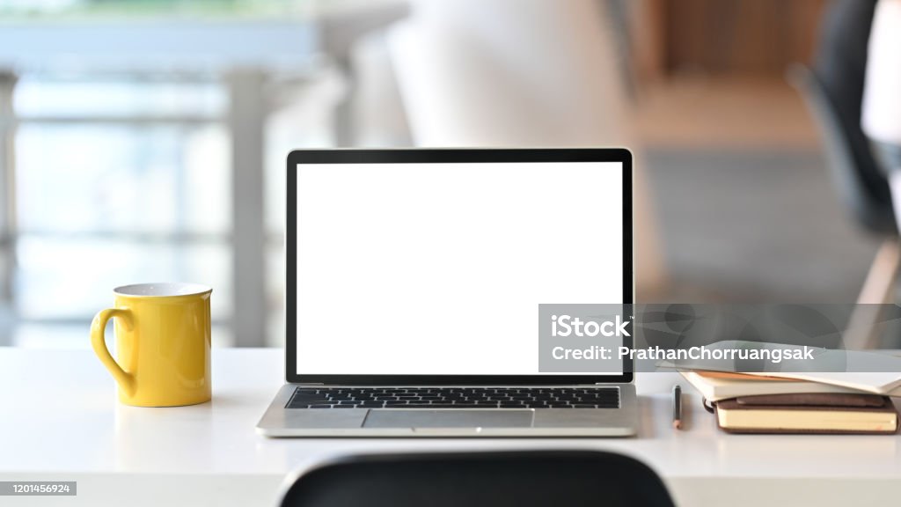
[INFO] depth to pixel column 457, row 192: 142 cm
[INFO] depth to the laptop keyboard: 137 cm
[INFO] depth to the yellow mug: 137 cm
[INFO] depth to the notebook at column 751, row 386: 131 cm
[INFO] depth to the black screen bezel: 141 cm
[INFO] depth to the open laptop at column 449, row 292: 142 cm
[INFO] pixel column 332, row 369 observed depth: 141 cm
